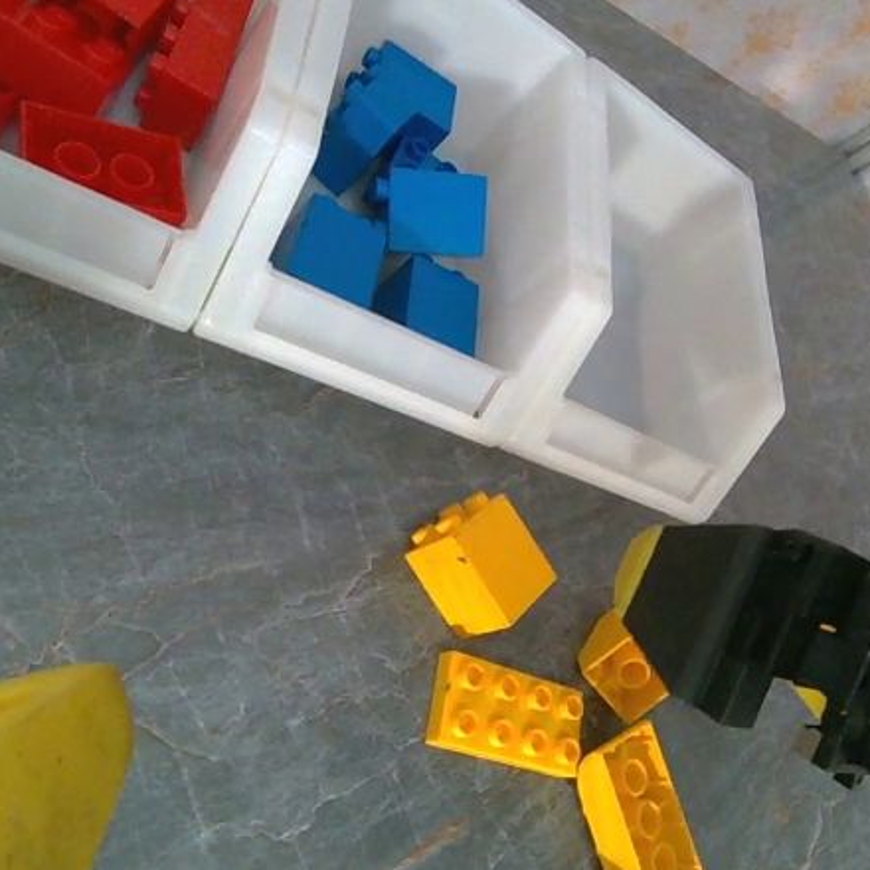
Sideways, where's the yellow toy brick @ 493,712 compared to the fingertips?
I'd say 4 mm to the left.
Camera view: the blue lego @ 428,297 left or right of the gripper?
I'd say left.
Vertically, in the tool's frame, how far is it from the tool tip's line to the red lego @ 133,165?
It's 35 mm up.
